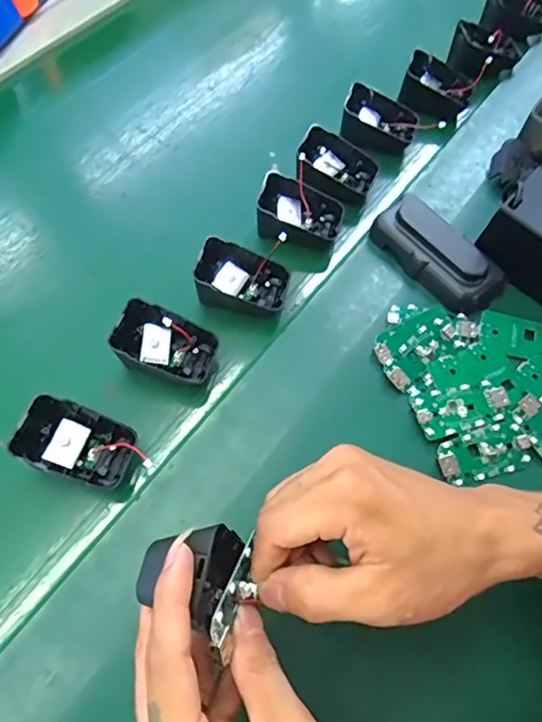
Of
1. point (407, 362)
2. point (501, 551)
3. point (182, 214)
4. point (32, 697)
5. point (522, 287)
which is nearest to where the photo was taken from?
point (501, 551)

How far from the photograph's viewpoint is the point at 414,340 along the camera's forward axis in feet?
1.270

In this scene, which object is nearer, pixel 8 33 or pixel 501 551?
pixel 501 551

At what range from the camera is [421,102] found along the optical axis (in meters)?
0.514

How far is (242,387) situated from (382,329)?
0.115m

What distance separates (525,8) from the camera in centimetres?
57.7

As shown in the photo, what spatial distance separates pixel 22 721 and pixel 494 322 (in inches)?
15.27

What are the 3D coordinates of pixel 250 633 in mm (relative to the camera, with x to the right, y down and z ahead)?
(-10, 125, 246)

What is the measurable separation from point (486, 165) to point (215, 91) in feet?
0.899

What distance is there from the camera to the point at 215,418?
0.363 m

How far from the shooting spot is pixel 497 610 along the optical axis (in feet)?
1.031

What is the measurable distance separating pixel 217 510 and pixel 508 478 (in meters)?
0.192

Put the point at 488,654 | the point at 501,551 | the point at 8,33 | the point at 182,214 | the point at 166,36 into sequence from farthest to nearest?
the point at 166,36 > the point at 8,33 > the point at 182,214 > the point at 488,654 > the point at 501,551

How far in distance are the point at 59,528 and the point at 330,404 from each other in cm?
29.8

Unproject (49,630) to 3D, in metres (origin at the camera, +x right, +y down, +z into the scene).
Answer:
(-0.123, 0.149, 0.298)

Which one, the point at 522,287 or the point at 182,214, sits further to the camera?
the point at 182,214

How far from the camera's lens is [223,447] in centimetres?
35.5

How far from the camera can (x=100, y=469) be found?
1.125 ft

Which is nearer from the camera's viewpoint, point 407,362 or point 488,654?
point 488,654

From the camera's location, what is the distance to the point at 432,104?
51.1 cm

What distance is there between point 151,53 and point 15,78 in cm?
24.8

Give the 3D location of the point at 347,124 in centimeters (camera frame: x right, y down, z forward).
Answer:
(6.8, -21.0, 47.7)

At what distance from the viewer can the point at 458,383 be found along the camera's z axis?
14.80 inches
